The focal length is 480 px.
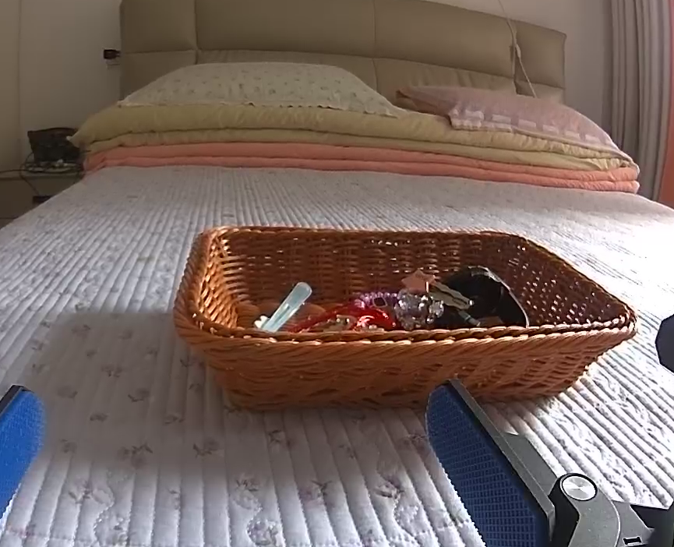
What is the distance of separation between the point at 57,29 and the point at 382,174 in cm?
147.6

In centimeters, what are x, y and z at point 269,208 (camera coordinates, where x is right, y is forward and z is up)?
(-10.1, 72.3, 9.9)

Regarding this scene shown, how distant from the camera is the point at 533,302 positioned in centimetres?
37.3

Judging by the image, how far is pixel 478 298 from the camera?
0.33 meters

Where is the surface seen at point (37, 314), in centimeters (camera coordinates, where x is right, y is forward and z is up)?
(-23.2, 32.4, -3.5)

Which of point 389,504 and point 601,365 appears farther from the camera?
point 601,365

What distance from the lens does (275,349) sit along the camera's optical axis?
0.697ft

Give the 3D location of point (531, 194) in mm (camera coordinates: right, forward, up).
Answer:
(500, 1141, 191)

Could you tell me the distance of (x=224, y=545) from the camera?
16.9cm

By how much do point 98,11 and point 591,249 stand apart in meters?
1.89

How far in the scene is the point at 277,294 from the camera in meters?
0.38

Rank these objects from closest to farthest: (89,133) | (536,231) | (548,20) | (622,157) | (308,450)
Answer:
1. (308,450)
2. (536,231)
3. (89,133)
4. (622,157)
5. (548,20)

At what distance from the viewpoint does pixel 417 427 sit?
25.8 centimetres

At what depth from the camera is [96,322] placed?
0.33 metres

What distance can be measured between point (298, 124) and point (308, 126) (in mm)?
28

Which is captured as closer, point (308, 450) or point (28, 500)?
point (28, 500)

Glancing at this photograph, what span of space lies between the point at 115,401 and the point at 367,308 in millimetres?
169

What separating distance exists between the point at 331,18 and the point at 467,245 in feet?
4.96

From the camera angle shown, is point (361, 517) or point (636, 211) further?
point (636, 211)

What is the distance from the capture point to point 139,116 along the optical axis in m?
1.06

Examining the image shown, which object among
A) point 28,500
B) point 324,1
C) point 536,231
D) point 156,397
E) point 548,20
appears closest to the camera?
point 28,500

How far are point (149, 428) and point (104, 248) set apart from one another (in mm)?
323

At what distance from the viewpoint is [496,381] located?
0.27m
